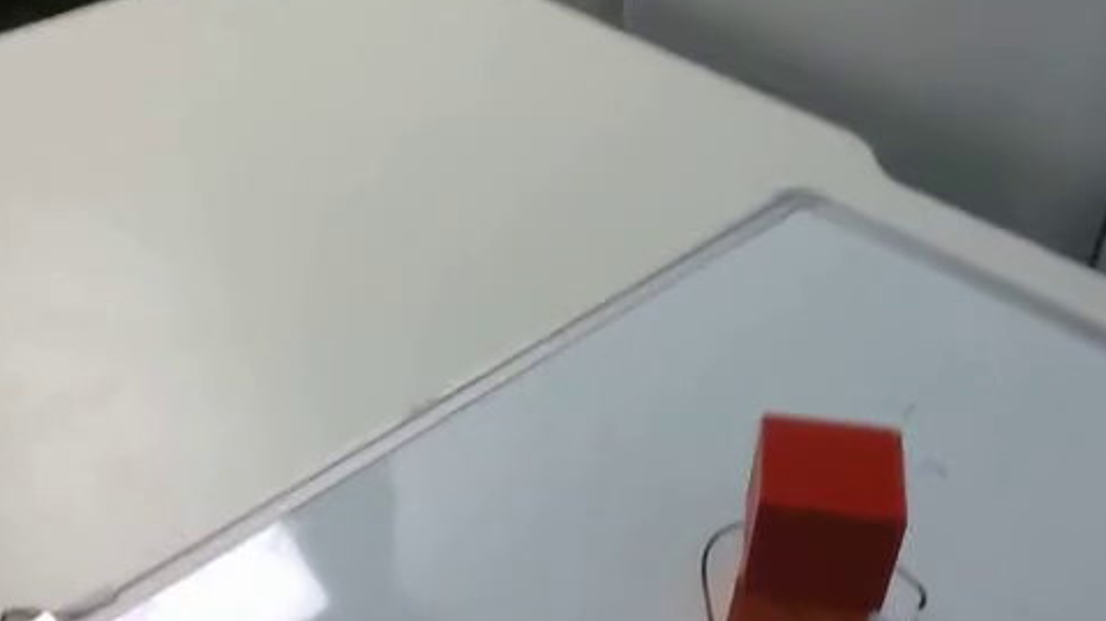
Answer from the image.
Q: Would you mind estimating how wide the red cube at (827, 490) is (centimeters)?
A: around 5.1cm
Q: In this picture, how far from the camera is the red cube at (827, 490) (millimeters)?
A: around 480mm
